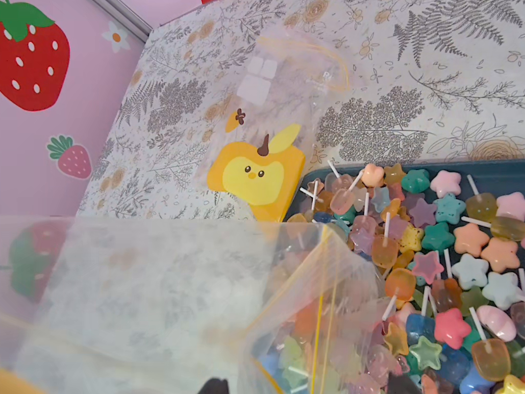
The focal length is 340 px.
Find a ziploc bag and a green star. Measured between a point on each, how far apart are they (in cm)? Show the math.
Ziploc bag: pixel (299, 75), depth ≈ 43.8 cm
Green star: pixel (428, 349), depth ≈ 23.4 cm
Difference across the image ≈ 26.2 cm
Depth difference = 43.8 − 23.4 = 20.4 cm
Total distance = √(difference across the image² + depth difference²) = √(26.2² + 20.4²) = 33.2 cm
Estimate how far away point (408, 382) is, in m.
0.09
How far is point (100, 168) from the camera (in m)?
0.69
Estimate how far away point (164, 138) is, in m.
0.59
